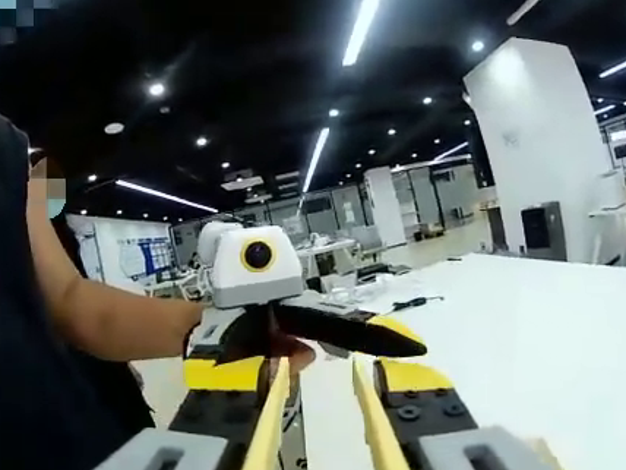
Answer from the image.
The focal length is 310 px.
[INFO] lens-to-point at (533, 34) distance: 7.0 ft
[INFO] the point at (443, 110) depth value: 13.2 ft
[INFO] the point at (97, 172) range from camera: 11.8 ft
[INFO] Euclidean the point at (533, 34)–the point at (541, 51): 0.9 ft
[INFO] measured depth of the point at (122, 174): 12.8 ft
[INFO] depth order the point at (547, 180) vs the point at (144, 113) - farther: the point at (144, 113)
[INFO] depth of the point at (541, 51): 6.9 ft
